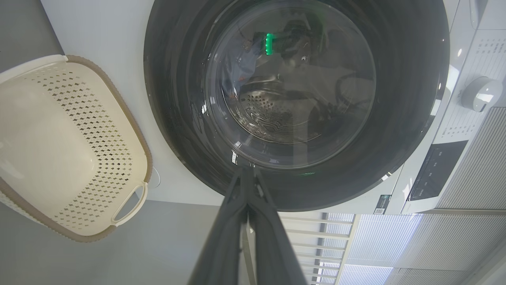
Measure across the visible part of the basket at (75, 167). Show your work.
Real span ≈ 29.2 cm
Edge pixels: (75, 57), (75, 240)
Apparent span = 240 - 57 = 183 px
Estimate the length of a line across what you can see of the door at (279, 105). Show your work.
Real span ≈ 44.1 cm
Edge pixels: (151, 105), (431, 105)
Apparent span = 431 - 151 = 280 px
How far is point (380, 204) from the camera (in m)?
0.419
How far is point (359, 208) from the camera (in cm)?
43.2
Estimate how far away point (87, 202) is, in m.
0.389
